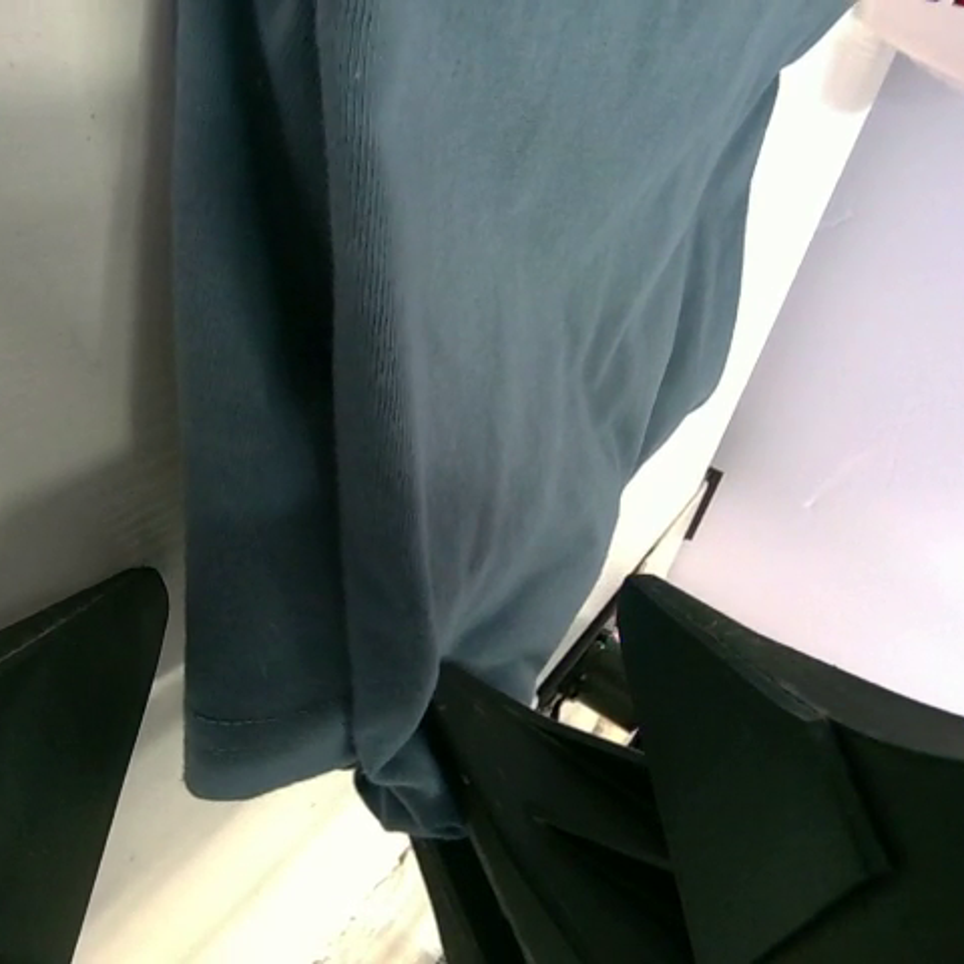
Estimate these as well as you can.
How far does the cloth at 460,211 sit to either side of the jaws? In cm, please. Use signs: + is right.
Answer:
1.3
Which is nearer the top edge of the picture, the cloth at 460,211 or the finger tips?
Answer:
The cloth at 460,211.
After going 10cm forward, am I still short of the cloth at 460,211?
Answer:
No.
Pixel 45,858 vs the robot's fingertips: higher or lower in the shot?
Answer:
Lower.
